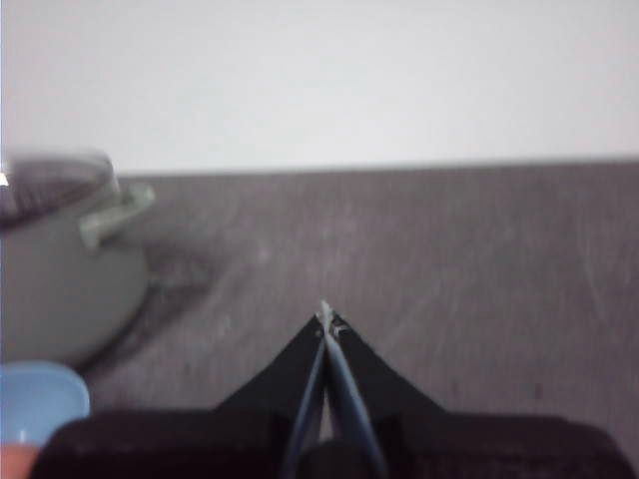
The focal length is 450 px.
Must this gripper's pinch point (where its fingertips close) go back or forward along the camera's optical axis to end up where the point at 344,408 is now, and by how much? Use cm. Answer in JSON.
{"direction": "back", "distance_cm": 3.7}

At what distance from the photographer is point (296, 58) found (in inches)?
28.31

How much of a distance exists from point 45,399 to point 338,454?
274 millimetres

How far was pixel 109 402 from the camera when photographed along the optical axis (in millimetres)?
321

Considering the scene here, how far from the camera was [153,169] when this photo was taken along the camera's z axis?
0.850 meters

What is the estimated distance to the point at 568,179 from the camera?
0.640m

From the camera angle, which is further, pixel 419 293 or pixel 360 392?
pixel 419 293

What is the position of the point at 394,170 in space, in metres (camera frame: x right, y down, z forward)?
(0.112, -0.114, 0.751)

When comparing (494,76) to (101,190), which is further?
(494,76)

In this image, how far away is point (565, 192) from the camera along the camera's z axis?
1.957ft

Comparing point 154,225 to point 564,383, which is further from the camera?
point 154,225

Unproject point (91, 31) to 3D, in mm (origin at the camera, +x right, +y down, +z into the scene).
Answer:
(-388, -341, 743)

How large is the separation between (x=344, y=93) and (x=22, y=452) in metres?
0.635

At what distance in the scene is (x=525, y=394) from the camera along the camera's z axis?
29.6 cm

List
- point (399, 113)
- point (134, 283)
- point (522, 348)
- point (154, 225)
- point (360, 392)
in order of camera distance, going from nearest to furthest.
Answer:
point (360, 392)
point (522, 348)
point (134, 283)
point (154, 225)
point (399, 113)

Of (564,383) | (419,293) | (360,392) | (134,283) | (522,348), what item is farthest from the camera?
(419,293)

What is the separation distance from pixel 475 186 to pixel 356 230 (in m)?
0.211

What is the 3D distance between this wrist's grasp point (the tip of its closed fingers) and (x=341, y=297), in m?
0.286

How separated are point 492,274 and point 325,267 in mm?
164

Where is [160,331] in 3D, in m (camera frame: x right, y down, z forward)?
(-0.146, 0.082, 0.393)

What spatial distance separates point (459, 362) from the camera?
0.328 metres

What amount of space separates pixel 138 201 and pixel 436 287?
0.267m

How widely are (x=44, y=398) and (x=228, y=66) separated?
60.2 cm

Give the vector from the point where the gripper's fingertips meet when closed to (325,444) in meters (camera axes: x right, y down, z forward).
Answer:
(0.000, 0.009, -0.058)

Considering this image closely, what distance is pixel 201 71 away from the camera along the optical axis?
753mm

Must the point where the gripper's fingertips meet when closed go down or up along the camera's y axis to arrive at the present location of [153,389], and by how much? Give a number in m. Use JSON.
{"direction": "down", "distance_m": 0.085}

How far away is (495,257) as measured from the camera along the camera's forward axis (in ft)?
1.497
